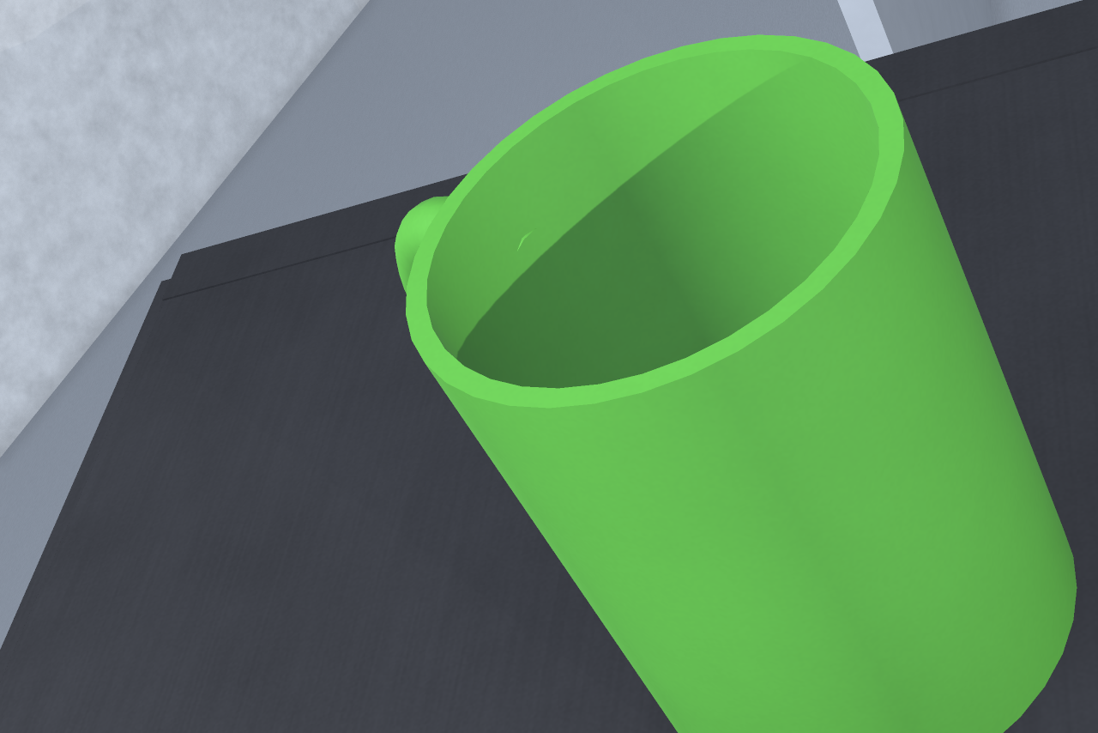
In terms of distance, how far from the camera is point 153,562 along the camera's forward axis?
1.155 ft

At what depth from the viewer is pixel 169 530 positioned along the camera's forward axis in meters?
0.357

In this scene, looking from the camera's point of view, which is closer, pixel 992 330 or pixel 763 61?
pixel 763 61

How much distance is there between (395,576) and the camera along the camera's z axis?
1.042 ft

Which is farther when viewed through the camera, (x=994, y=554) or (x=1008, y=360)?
(x=1008, y=360)

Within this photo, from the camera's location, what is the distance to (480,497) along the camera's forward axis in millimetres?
323

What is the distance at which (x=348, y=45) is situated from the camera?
3.883 metres

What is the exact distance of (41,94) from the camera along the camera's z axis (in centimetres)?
332.3

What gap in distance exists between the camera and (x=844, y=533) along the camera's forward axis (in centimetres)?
20.9

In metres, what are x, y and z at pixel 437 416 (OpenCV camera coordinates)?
(-0.022, 0.010, 0.345)

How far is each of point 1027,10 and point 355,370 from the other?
271.4cm

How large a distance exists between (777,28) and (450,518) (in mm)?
2954

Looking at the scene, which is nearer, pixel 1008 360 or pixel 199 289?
pixel 1008 360

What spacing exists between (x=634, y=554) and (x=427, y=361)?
0.035 metres

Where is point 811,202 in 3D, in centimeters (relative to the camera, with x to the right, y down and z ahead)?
(3.7, -2.3, 24.7)

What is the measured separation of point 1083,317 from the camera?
0.947 feet

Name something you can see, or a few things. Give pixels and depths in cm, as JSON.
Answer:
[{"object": "mug", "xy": [775, 451], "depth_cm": 19.9}]

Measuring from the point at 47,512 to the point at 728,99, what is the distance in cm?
302.5
